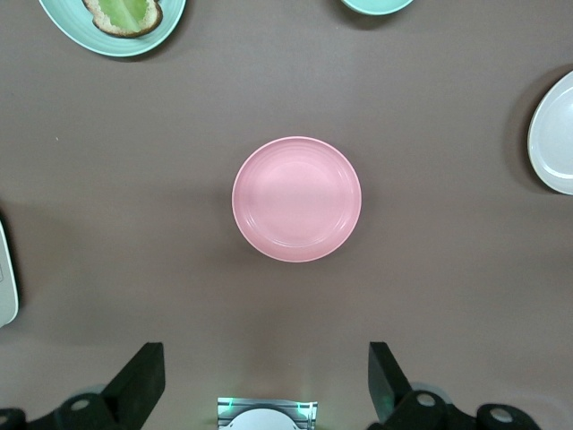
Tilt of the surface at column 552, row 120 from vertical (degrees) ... 86
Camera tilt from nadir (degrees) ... 16
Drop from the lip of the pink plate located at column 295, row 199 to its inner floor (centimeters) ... 2
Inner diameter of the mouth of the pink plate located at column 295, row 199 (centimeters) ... 19
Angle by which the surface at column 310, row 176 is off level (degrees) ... 1
